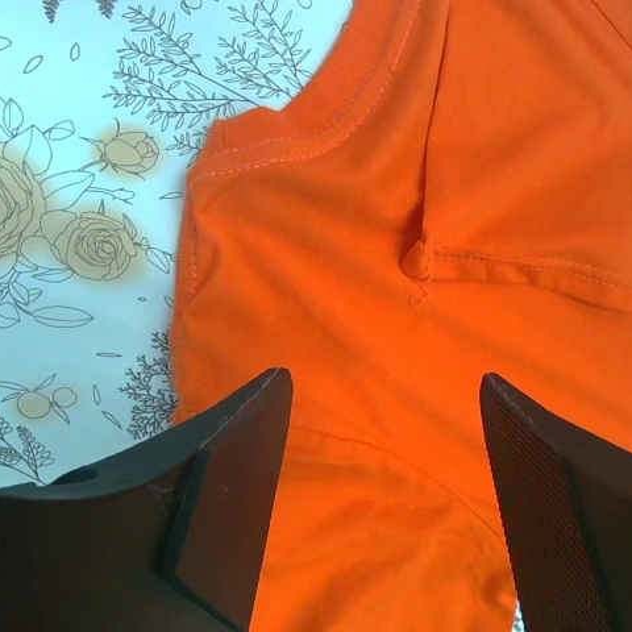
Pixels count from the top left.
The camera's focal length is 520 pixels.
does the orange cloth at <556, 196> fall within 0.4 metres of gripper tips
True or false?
True.
